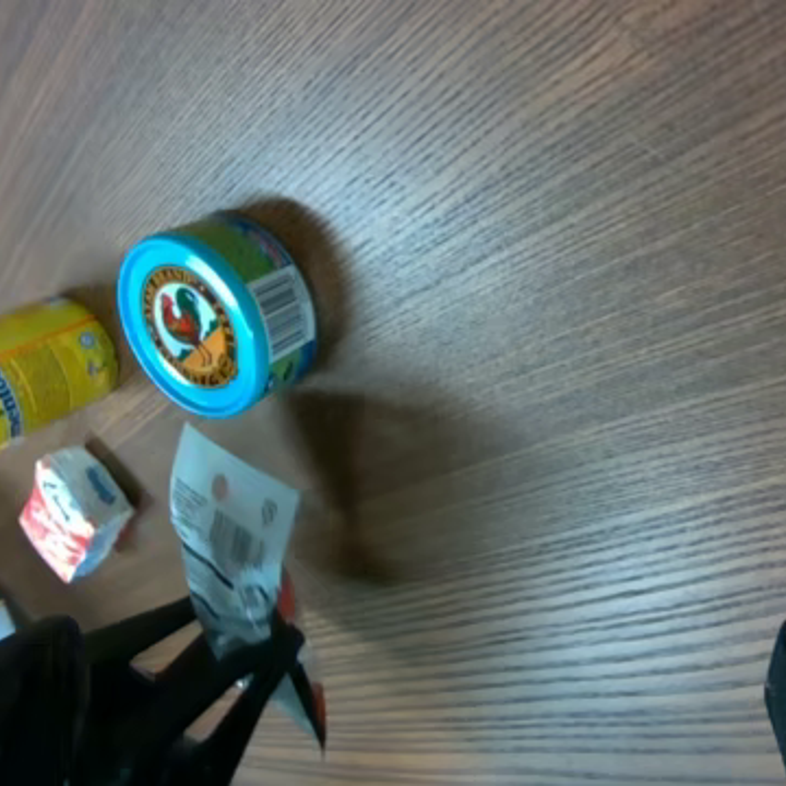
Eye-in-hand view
the small printed barcode located at (x=239, y=549) left-right relation to gripper:
left
the container located at (x=212, y=291) distance from fingertips:
0.18 m
the packet located at (x=77, y=511) left/right of gripper:
left
the small printed barcode located at (x=239, y=549) forward separation from the jaw tips along the tool axis:
0.13 m
